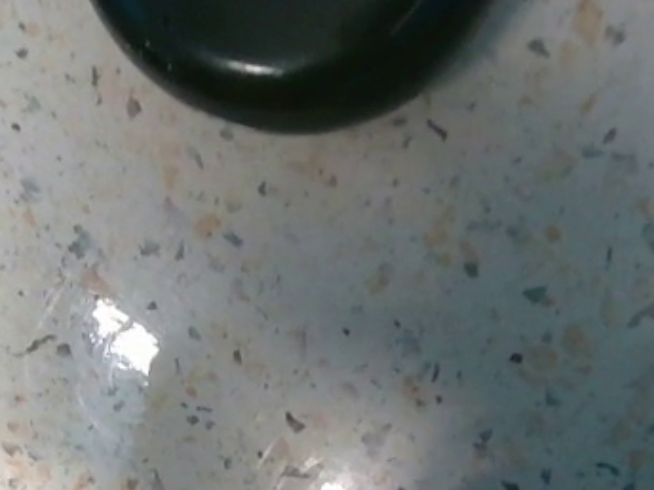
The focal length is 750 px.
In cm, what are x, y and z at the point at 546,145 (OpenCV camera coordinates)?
(2.7, -1.2, 9.1)

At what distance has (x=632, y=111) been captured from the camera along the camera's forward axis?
0.09 metres

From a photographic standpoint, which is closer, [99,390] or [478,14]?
[478,14]

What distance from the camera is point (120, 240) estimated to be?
4.18 inches

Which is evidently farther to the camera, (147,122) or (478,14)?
(147,122)

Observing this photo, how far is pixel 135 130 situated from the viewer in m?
0.10

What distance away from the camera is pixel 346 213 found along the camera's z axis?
0.10 meters

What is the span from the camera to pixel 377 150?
9.6 cm

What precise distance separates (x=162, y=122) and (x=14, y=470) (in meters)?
0.06

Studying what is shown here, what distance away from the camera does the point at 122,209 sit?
0.346 feet

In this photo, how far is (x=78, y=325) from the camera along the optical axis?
0.359 ft

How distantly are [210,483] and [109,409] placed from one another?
0.02 m

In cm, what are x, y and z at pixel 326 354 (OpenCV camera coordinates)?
(0.0, 1.5, 10.1)

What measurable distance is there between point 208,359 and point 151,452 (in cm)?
1.8

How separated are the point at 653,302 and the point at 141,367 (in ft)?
0.23

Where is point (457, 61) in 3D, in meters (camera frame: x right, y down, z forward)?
(0.016, -0.022, 0.092)

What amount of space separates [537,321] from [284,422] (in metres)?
0.04

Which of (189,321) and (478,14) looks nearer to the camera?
(478,14)

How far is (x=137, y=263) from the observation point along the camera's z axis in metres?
0.11

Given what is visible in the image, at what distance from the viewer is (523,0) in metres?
0.09
